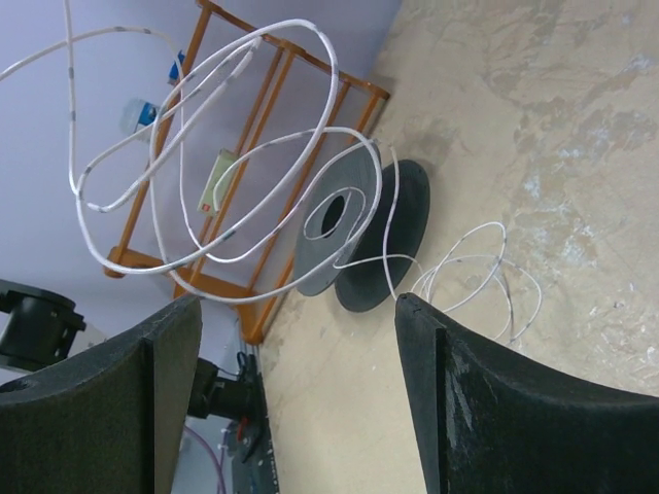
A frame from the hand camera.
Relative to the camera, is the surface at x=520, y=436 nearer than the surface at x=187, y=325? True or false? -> true
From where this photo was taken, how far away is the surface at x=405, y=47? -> 70.3 cm or so.
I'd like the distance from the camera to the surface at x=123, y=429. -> The surface at x=123, y=429 sits about 8.2 cm away.
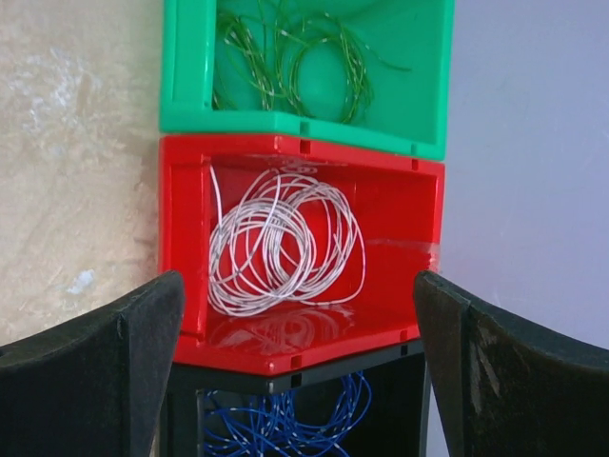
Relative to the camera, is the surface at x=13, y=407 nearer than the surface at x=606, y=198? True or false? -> true
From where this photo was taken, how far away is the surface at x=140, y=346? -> 10.7 cm or so.
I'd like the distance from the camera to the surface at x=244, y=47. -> The surface at x=244, y=47 sits about 27.0 cm away.
